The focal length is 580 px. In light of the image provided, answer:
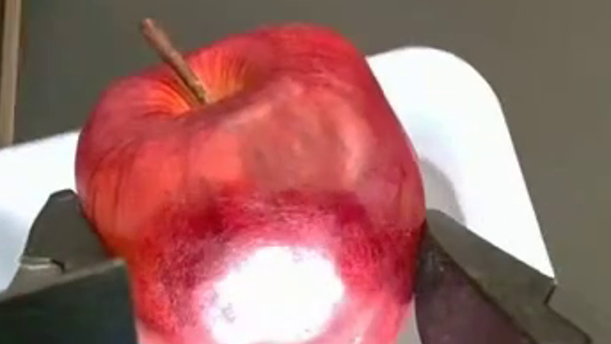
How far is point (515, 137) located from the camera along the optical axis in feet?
0.694

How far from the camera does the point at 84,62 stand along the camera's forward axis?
0.259 meters

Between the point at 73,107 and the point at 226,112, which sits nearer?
the point at 226,112

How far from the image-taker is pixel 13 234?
7.40 inches

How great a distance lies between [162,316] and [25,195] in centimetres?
12.5

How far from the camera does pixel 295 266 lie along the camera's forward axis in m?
0.083

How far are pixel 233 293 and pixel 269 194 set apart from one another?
0.049 ft

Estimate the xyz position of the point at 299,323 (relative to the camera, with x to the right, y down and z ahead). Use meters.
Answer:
(-0.001, 0.022, 0.086)

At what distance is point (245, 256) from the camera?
0.267 feet

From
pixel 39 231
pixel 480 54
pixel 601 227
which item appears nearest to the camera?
pixel 39 231

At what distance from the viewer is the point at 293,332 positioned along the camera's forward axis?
8.6cm

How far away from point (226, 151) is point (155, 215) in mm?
14

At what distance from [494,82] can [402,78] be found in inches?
2.13

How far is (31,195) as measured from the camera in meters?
0.186

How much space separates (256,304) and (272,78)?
3.4cm

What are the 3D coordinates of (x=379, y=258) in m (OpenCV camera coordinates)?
(0.011, 0.013, 0.090)

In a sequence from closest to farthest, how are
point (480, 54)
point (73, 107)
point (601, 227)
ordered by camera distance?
point (601, 227) < point (480, 54) < point (73, 107)

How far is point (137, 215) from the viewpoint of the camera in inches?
3.26

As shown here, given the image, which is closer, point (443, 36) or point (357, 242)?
point (357, 242)

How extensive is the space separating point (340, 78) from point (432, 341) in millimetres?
44

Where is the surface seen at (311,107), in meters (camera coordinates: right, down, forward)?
(0.001, -0.010, 0.087)

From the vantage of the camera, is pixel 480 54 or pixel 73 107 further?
pixel 73 107

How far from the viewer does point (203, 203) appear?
0.081 m
